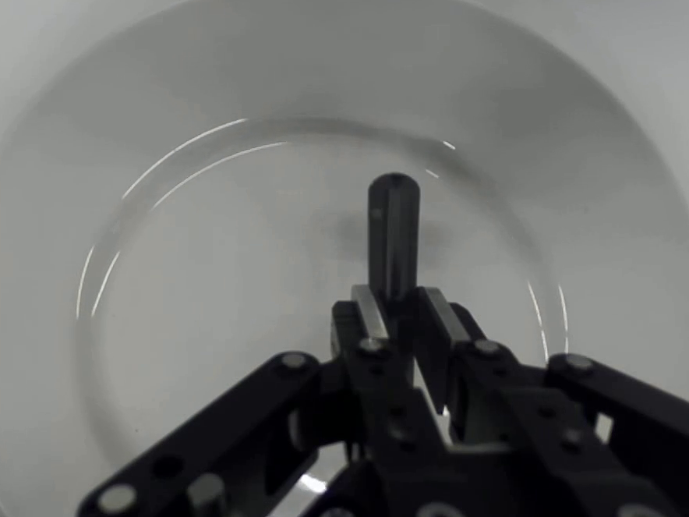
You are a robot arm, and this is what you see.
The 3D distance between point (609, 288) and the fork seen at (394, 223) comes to 85 millimeters.
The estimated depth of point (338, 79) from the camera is 182 millimeters.
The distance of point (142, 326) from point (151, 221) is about 42 millimeters.
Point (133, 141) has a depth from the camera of 182 millimeters.
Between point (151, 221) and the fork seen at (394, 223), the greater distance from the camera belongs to point (151, 221).
